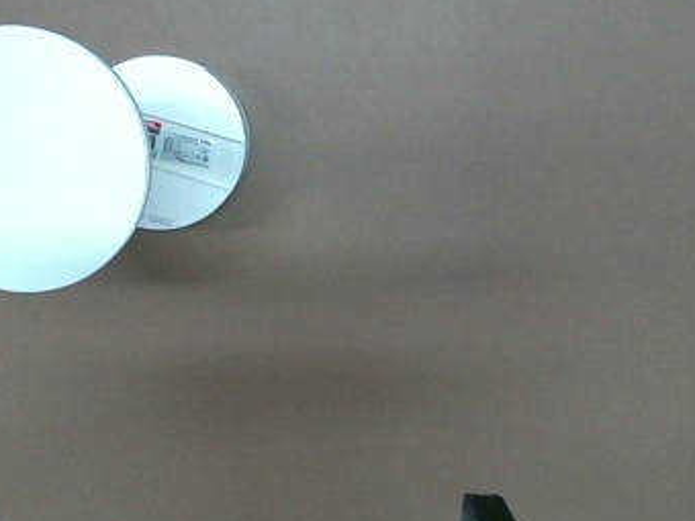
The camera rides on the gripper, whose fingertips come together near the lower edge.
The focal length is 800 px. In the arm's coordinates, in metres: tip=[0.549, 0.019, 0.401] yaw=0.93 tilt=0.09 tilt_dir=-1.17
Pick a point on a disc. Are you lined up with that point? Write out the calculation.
Disc: pixel (19, 160)
Going straight down, the gripper lands at: (292, 204)
Offset right in the image ~ -0.110 m
Offset up in the image ~ 0.057 m
Image right, in the arm's axes = (cos(yaw), sin(yaw)) = (cos(0.93), sin(0.93)) = (0.598, 0.802)
Image up, in the arm's axes = (-sin(yaw), cos(yaw)) = (-0.802, 0.598)
Move = offset right * image right + offset up * image up = -0.110 * (0.598, 0.802) + 0.057 * (-0.802, 0.598) = (-0.111, -0.054) m
Goal = tip + move = (0.549, 0.019) + (-0.111, -0.054) = (0.438, -0.035) m
Distance to move = sqrt((-0.111)**2 + (-0.054)**2) = 0.123 m
Lined up (within 0.02 m)? 0.123 >= 0.02, so no
